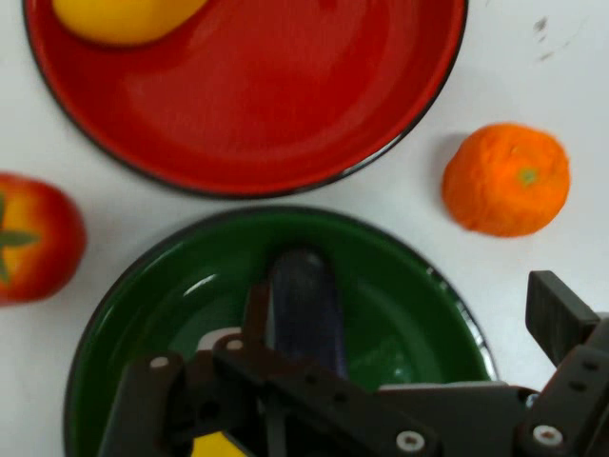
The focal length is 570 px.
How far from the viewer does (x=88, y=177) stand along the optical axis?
1.087ft

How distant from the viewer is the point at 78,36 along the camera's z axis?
32.2 cm

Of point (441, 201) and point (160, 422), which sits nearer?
point (160, 422)

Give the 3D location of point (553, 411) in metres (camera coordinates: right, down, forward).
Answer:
(0.042, 0.031, 0.098)

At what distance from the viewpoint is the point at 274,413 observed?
4.60 inches

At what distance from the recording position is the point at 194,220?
1.076 ft

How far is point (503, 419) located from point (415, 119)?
0.222m

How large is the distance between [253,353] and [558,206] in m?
0.209

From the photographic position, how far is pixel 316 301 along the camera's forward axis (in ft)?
0.962

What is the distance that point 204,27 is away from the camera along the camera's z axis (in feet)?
1.106

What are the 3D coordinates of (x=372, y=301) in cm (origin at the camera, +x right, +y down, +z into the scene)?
(3.7, 4.0, 31.3)

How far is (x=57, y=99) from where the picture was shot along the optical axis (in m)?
0.309

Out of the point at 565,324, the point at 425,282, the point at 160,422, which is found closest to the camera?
the point at 160,422

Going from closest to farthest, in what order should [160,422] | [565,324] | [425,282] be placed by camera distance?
[160,422] < [565,324] < [425,282]

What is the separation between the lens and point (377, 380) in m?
0.312

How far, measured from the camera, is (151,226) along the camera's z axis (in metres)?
0.328

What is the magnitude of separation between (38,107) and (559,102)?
30.0cm

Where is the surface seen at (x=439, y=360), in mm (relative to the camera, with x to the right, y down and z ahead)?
(71, 71, 308)

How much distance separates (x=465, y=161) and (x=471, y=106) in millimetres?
52

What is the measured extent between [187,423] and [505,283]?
239mm

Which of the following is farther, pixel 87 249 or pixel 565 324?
pixel 87 249

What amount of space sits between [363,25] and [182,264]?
172mm
